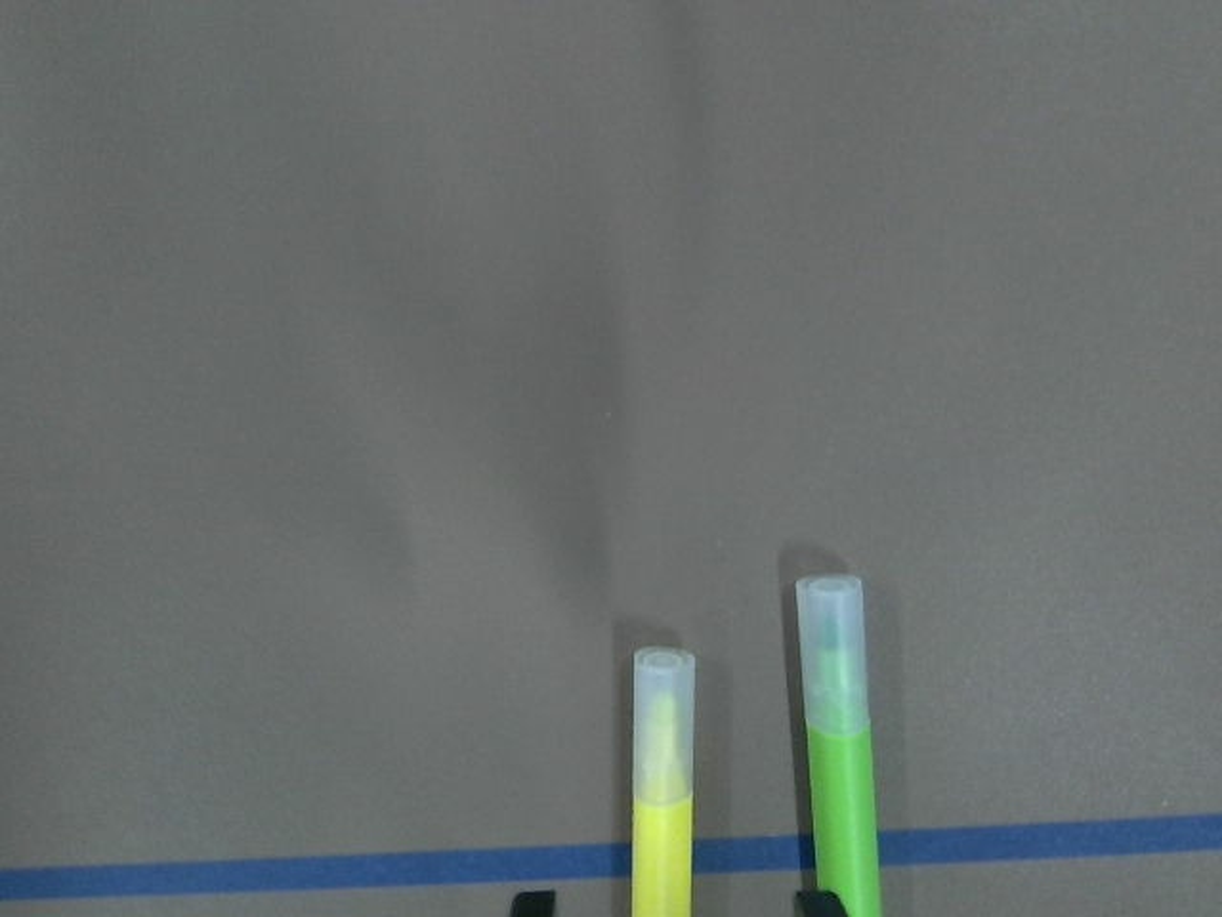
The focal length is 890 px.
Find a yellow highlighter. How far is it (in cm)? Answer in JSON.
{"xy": [663, 673], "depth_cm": 22.1}
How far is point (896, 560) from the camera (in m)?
0.219
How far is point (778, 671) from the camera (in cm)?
22.7
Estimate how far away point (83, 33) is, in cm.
21.2
